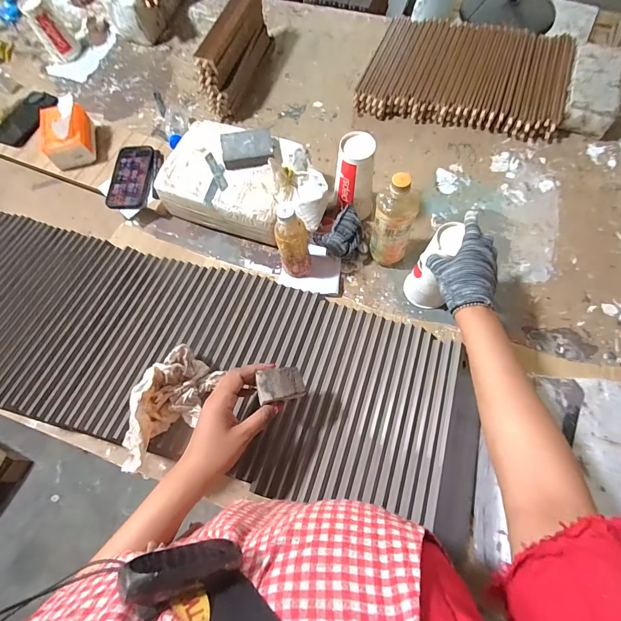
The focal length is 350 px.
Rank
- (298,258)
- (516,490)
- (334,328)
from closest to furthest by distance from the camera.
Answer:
(516,490), (334,328), (298,258)

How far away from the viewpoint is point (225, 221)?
27.72 inches

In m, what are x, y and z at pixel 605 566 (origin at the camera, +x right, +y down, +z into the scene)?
(0.193, 0.167, 0.230)

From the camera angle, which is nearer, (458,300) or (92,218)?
(458,300)

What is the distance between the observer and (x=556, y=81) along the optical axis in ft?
2.627

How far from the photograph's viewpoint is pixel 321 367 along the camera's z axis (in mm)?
538

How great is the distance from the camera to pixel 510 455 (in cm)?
35.8

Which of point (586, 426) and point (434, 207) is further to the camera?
point (434, 207)

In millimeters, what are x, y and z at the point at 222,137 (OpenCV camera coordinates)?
(-173, -343, 696)

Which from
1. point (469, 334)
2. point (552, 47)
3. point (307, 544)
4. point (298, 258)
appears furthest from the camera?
point (552, 47)

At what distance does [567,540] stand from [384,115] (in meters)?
0.870

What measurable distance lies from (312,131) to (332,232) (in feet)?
1.128

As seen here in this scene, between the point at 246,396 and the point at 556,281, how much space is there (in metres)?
0.628

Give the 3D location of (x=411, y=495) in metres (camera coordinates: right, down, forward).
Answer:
(0.132, 0.241, 0.460)

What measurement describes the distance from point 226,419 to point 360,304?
37.4 centimetres

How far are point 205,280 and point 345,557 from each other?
1.599 feet

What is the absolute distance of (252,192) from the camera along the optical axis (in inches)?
26.80

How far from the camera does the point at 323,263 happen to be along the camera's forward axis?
28.42 inches

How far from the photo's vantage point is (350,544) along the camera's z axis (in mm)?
225

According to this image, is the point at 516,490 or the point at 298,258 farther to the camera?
the point at 298,258

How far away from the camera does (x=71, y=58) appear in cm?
99.0

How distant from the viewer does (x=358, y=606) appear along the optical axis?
0.627 ft

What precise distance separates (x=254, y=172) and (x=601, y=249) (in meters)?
0.711
